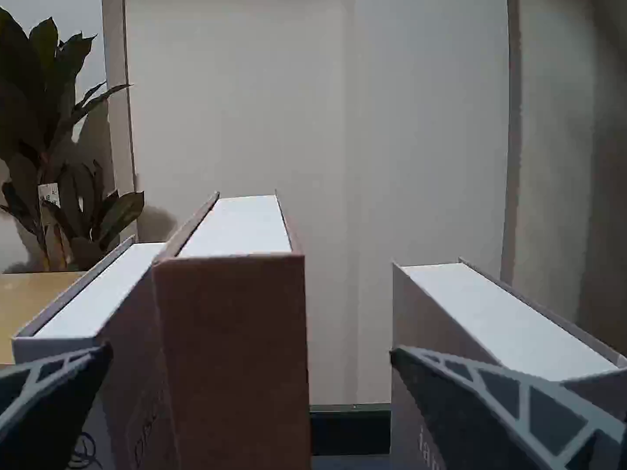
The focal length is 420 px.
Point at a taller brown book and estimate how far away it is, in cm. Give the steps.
Location: (229, 274)
Endpoints: (175, 435), (309, 431)
Size in the image = √((309 − 175)² + (435 − 431)²) = 134 px
True size ≈ 3.9 cm
Distance from the camera = focal length × true size / size in the image = 420 × 3.9 / 134 = 12.2 cm
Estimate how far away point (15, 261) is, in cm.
145.6
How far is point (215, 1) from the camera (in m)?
1.450
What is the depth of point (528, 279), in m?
1.598
